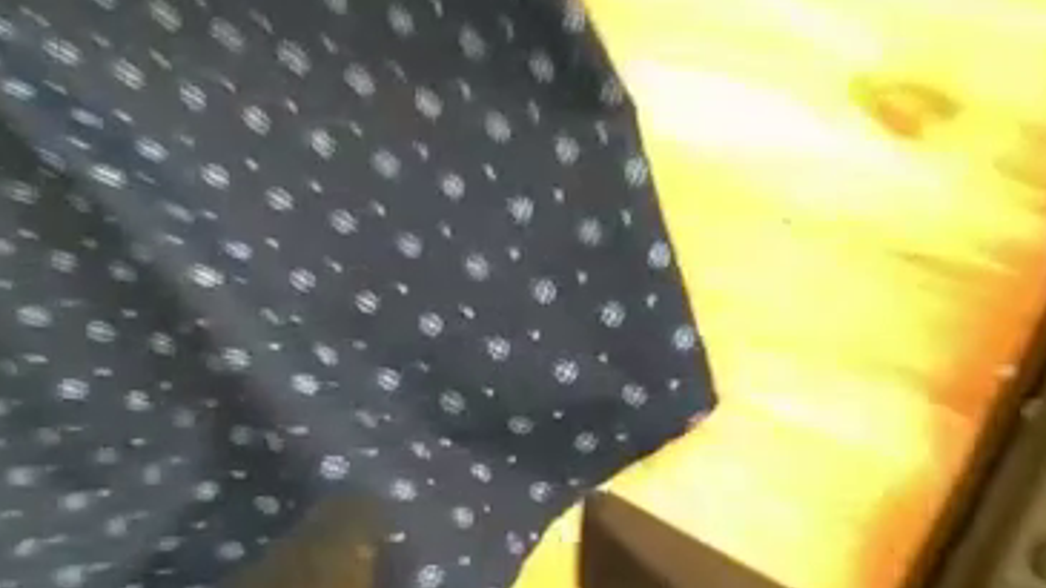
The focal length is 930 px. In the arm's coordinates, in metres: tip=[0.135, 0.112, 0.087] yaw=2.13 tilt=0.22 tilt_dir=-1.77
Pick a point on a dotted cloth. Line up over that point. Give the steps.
Dotted cloth: pixel (64, 210)
Going straight down, the gripper lands at: (511, 371)
Offset right in the picture: about -0.097 m
Offset up in the picture: about 0.034 m
Picture right, in the arm's axes = (cos(yaw), sin(yaw)) = (cos(2.13), sin(2.13)) = (-0.531, 0.848)
Picture up, in the arm's axes = (-sin(yaw), cos(yaw)) = (-0.848, -0.531)
Move = offset right * picture right + offset up * picture up = -0.097 * (-0.531, 0.848) + 0.034 * (-0.848, -0.531) = (0.023, -0.100) m
Goal = tip + move = (0.135, 0.112) + (0.023, -0.100) = (0.158, 0.012) m
Distance to move = sqrt(0.023^2 + (-0.100)^2) = 0.103 m
Already lined up (within 0.02 m)? 0.103 >= 0.02, so no
